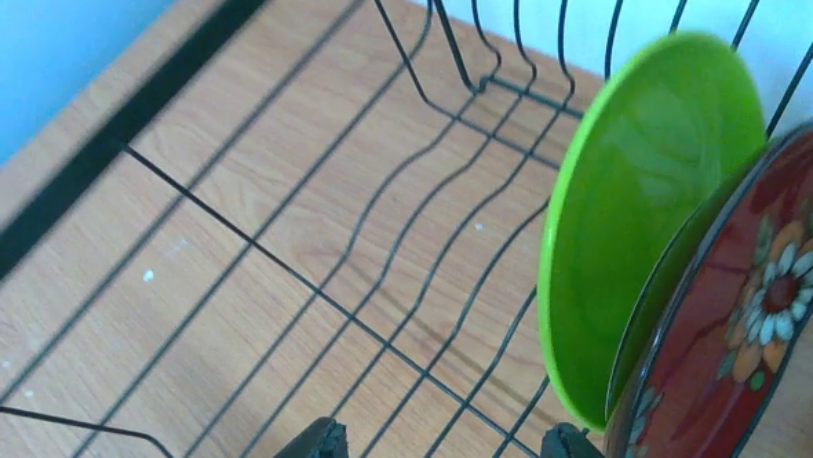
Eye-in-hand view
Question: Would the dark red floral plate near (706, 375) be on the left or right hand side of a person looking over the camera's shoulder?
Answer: Right

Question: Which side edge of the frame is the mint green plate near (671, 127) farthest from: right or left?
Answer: Left

